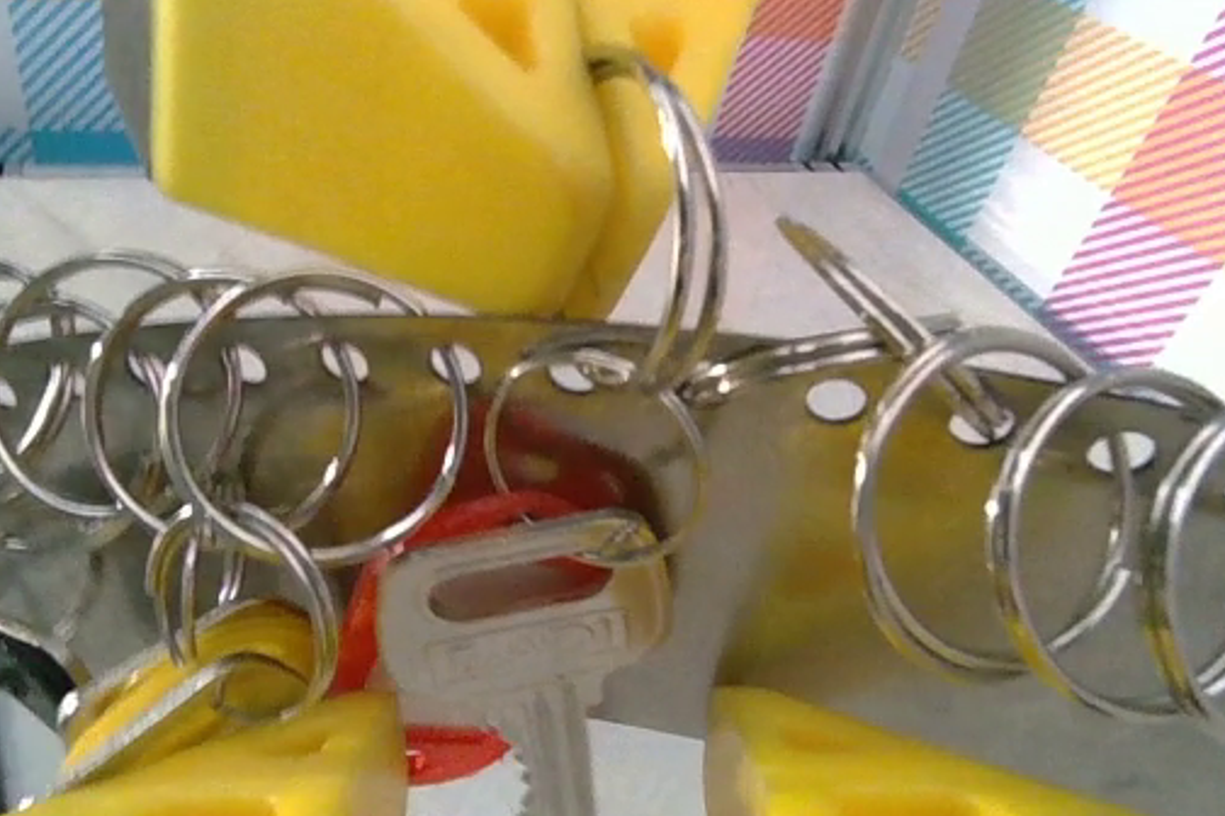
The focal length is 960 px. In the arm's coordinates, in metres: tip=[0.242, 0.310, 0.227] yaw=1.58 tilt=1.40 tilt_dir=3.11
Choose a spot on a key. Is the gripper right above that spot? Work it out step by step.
Key: pixel (506, 632)
Going straight down, the gripper lands at: (555, 739)
Gap right in the image: about -0.008 m
Gap up in the image: about 0.000 m
Image right, in the arm's axes = (cos(yaw), sin(yaw)) = (cos(1.58), sin(1.58)) = (-0.009, 1.000)
Image up, in the arm's axes = (-sin(yaw), cos(yaw)) = (-1.000, -0.009)
Move = gap right * image right + gap up * image up = -0.008 * (-0.009, 1.000) + 0.000 * (-1.000, -0.009) = (0.000, -0.008) m
New position = tip + move = (0.242, 0.310) + (0.000, -0.008) = (0.242, 0.302) m
Length of the move = sqrt(0.000^2 + (-0.008)^2) = 0.008 m
Lined up (within 0.02 m)? 0.008 < 0.02, so yes
